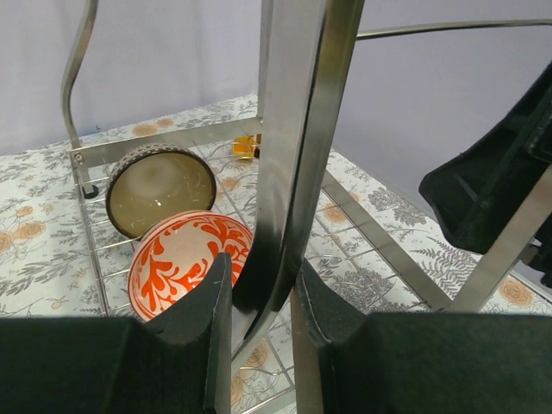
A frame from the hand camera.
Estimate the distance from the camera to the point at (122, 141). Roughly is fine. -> 563 mm
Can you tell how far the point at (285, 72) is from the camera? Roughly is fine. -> 85 mm
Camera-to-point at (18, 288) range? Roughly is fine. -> 382 mm
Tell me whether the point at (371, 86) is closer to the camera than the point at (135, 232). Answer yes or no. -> no
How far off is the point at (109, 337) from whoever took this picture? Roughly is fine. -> 36 mm
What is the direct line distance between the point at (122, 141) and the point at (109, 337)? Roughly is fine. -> 581 mm
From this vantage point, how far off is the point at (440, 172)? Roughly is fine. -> 222 mm
